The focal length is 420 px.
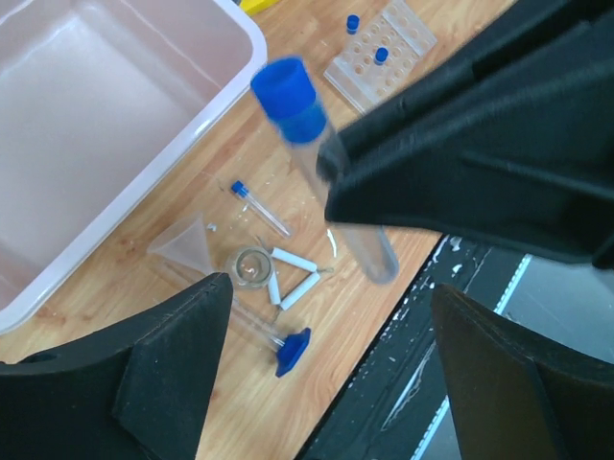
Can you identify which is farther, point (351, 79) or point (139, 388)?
point (351, 79)

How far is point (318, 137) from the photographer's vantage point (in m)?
0.095

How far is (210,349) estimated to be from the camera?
0.129 meters

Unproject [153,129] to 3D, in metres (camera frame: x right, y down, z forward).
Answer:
(-0.157, -0.102, 0.432)

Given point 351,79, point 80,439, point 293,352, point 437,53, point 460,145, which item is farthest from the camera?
point 437,53

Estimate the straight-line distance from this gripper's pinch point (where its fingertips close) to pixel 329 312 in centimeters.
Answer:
33.2

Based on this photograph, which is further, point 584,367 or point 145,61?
point 145,61

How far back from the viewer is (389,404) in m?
0.479

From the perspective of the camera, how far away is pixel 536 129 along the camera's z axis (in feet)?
0.306

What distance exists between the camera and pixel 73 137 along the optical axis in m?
0.410

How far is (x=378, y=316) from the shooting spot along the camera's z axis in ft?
1.607

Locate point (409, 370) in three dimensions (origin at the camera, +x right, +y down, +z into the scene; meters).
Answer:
(0.124, 0.170, 0.492)

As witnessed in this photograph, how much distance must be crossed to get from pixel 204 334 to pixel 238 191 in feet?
1.105

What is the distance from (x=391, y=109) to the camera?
0.106 meters

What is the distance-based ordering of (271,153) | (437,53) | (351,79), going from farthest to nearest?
(437,53), (351,79), (271,153)

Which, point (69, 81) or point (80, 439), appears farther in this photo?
point (69, 81)

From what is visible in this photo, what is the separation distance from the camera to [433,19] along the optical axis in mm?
561

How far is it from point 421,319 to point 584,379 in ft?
1.517

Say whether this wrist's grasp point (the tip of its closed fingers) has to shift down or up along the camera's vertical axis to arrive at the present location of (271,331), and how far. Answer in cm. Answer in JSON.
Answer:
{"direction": "down", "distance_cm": 8.5}

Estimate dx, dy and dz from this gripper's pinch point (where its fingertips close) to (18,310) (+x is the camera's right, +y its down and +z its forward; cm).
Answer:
(-18.4, 2.9, 11.2)

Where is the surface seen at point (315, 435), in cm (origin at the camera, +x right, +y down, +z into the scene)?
(0.9, 22.8, 45.4)

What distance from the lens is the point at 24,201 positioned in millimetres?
393

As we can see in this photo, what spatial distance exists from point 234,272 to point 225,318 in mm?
264

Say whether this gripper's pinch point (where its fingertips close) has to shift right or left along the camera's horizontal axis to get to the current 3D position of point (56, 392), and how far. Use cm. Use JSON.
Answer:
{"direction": "left", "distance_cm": 4.3}

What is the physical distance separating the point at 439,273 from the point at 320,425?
0.765 feet

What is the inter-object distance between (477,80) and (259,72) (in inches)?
2.14

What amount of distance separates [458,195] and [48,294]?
10.49 inches
